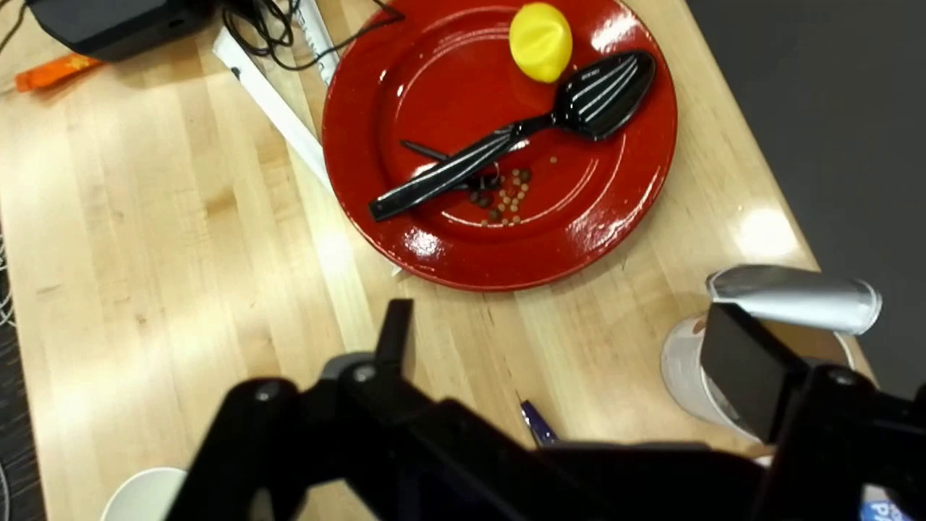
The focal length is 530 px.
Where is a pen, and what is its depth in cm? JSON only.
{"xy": [537, 422], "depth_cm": 37.0}
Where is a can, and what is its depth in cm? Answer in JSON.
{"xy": [684, 373], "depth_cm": 32.7}
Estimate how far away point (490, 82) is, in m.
0.43
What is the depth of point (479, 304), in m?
0.40
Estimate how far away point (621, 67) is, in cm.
38.6
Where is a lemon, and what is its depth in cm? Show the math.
Pixel: (540, 43)
Edges: (508, 37), (572, 46)
Size in the image = √((572 - 508)² + (46 - 37)²) = 65 px
Actual size ≈ 4.8 cm
Distance from the camera = focal length · actual size / size in the image = 530 · 4.8 / 65 = 39.1 cm
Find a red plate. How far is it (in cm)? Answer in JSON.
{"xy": [498, 272], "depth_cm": 38.3}
